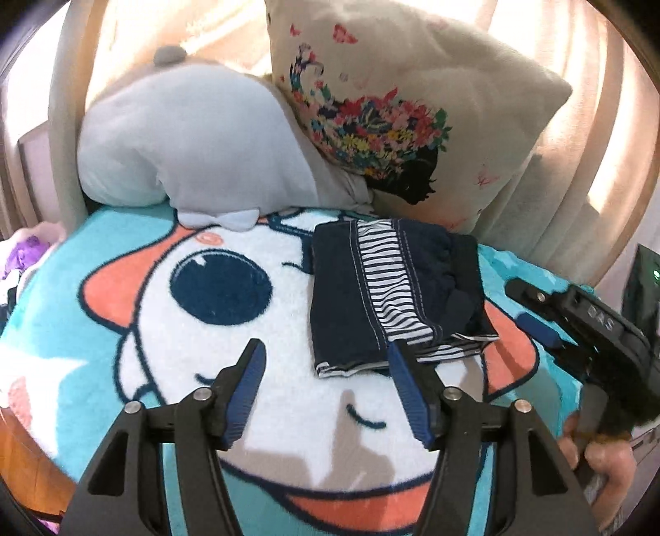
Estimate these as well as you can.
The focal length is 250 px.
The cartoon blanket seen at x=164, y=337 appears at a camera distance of 6.5 inches.
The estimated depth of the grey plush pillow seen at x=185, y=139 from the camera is 8.2 inches.
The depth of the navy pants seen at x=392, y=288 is 7.8 inches.
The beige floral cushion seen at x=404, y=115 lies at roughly 8.4 inches from the camera.
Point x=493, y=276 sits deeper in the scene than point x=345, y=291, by 4.4 inches.
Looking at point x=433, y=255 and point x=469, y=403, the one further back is point x=433, y=255.
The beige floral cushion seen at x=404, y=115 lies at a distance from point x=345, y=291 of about 7.4 inches.
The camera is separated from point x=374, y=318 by 7.2 inches.
